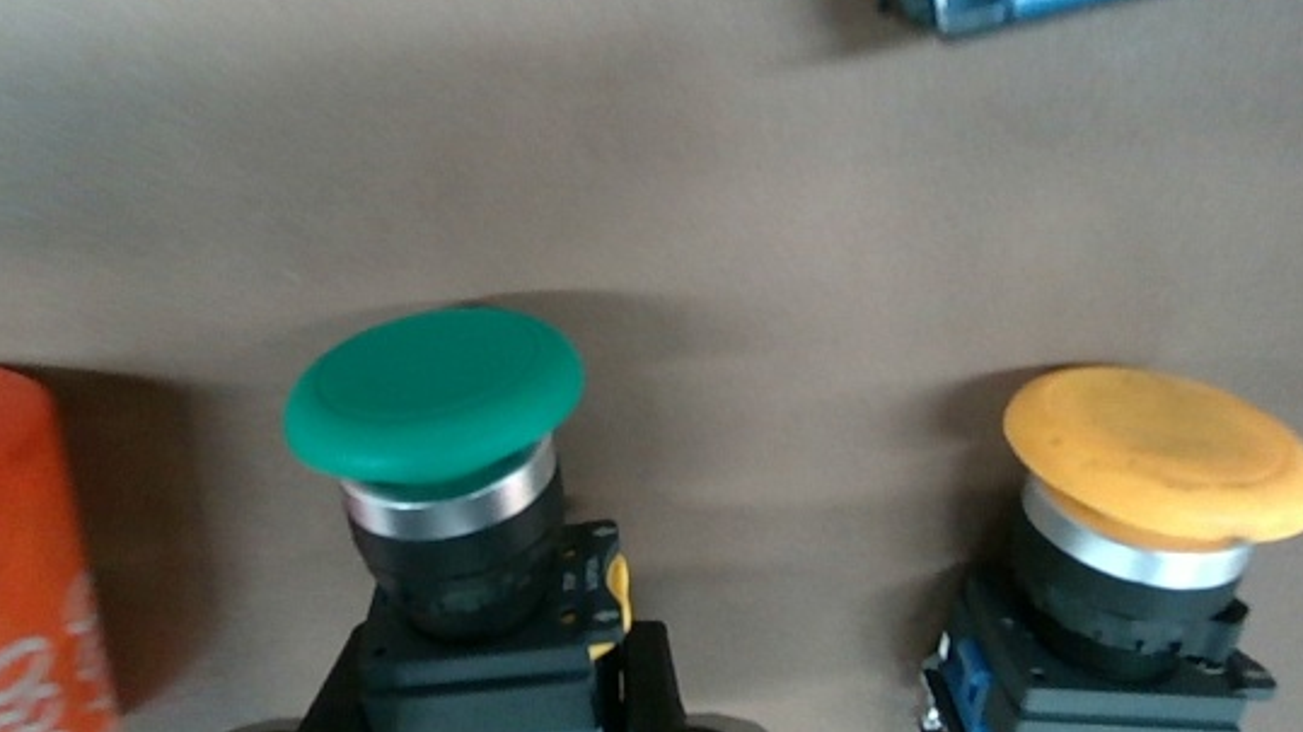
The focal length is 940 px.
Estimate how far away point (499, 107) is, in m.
0.133
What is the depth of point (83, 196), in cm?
14.0
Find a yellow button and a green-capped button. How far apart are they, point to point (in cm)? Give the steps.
Yellow button: pixel (1166, 462), depth: about 12.1 cm
Green-capped button: pixel (429, 397), depth: about 12.3 cm
Offset in the image plane: about 9.7 cm
Depth offset = 12.3 - 12.1 = 0.2 cm
Distance = sqrt(offset in the image plane^2 + depth offset^2) = sqrt(9.7^2 + 0.2^2) = 9.7 cm
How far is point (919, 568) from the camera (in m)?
0.161
